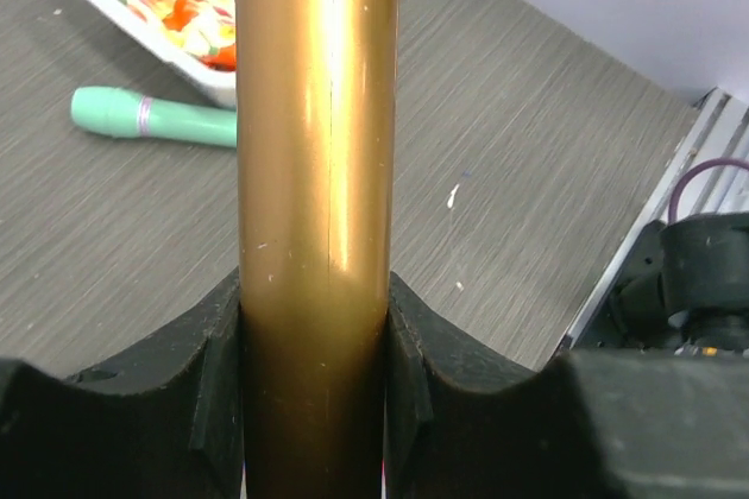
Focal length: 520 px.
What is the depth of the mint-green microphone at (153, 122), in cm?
47.8
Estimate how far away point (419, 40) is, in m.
0.569
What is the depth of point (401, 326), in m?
0.100
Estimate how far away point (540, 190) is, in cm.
50.3
